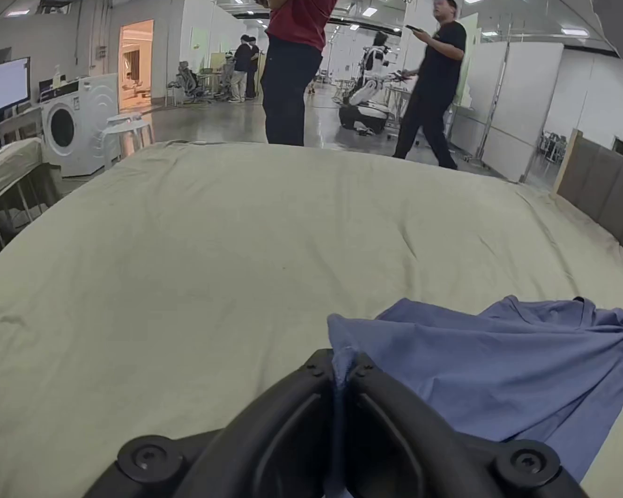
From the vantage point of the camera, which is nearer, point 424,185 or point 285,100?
point 424,185

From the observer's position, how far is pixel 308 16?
942 millimetres

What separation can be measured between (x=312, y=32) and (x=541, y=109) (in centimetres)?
250.5

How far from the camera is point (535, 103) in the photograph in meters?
1.832

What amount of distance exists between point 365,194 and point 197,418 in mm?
567

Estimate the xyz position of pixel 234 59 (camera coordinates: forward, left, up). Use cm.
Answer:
(518.8, 197.2, 450.5)

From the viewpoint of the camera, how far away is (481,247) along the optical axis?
0.470 metres

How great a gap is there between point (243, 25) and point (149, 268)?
8374 mm

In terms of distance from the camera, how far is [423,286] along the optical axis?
0.367 metres

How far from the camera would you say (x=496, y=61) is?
91.39 inches

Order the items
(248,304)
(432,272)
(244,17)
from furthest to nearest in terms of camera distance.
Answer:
(244,17)
(432,272)
(248,304)

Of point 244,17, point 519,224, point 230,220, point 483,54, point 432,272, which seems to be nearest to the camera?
point 432,272

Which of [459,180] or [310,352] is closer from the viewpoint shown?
[310,352]

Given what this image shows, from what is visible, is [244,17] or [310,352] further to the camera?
[244,17]

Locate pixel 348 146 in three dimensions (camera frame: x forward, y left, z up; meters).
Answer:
(2.938, -0.415, 1.199)

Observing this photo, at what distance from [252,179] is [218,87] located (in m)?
6.775

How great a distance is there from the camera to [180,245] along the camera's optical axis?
0.408 meters

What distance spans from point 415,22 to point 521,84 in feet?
12.232

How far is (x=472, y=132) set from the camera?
310.3 cm

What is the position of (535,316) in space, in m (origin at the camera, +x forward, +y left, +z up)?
(0.301, -0.337, -0.109)

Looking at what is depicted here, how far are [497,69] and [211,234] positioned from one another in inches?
155.34

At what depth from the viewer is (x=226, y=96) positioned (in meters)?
5.752

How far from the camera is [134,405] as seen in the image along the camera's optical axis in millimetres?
196
